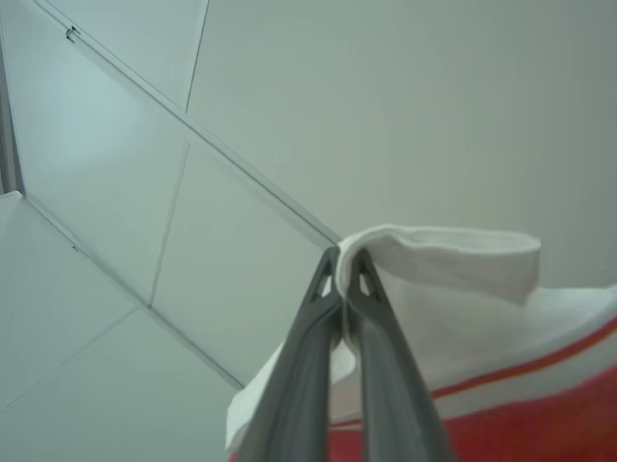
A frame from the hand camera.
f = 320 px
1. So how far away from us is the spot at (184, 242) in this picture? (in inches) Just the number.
37.2
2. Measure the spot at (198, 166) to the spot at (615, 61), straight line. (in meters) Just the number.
0.791
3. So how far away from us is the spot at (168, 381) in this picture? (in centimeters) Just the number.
111.7
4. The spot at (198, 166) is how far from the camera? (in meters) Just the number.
0.792
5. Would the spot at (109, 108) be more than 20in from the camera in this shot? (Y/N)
Y
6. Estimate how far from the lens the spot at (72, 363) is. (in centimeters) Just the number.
103.1
